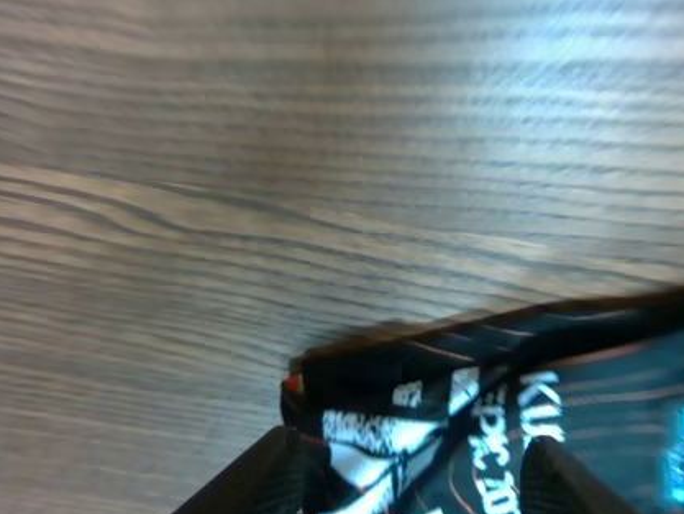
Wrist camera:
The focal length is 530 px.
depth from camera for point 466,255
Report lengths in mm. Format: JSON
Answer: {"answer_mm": 182}
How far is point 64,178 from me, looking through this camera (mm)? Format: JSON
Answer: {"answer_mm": 193}
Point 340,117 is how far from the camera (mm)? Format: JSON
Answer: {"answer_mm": 174}
